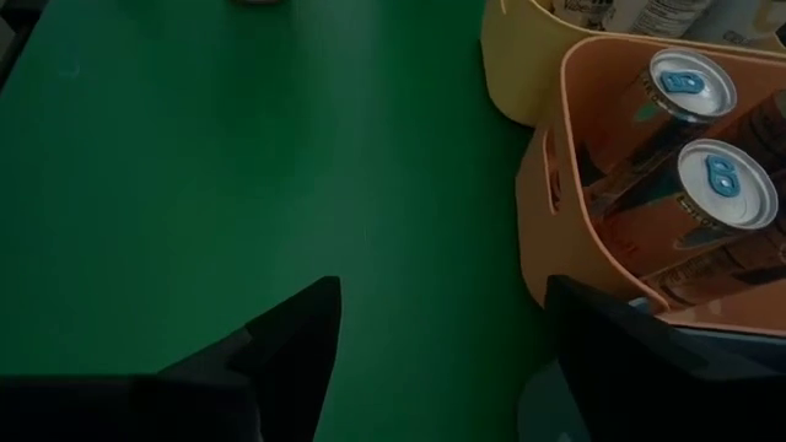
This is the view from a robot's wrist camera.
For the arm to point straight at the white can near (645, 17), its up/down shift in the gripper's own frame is 0.095 metres up.
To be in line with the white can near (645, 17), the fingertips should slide 0.172 metres to the right.
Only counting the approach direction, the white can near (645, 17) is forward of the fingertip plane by 0.231 metres.
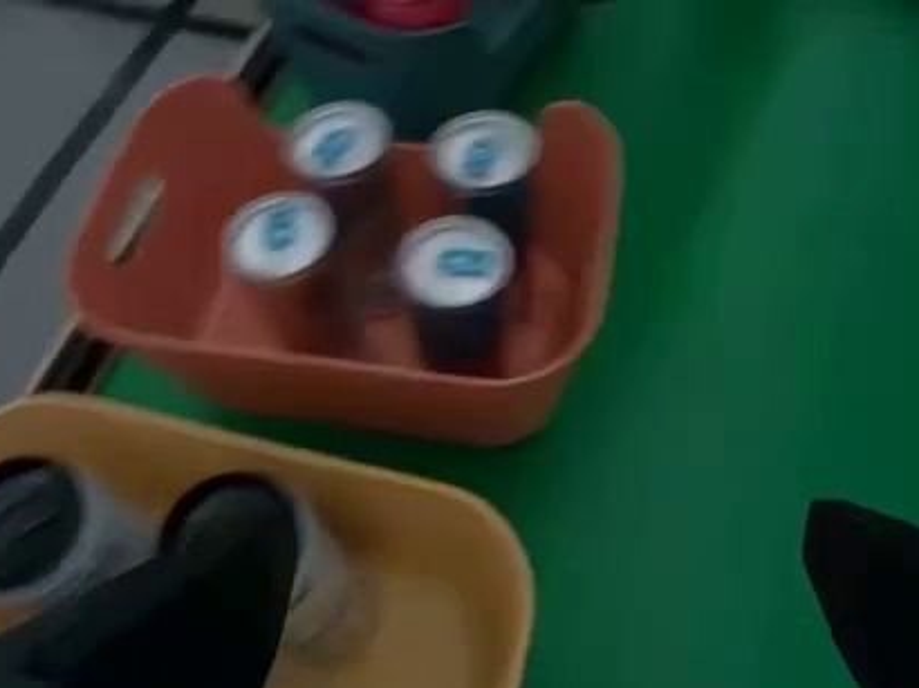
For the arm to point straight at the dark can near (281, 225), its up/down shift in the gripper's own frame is 0.018 metres up.
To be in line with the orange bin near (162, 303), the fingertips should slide 0.207 metres to the left.
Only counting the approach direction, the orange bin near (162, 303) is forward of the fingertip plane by 0.346 metres.
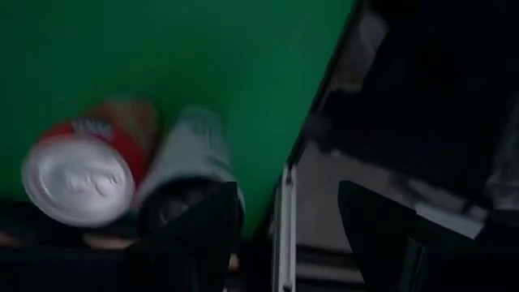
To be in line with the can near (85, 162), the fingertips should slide 0.103 metres to the left.
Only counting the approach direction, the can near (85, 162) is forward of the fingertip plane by 0.030 metres.
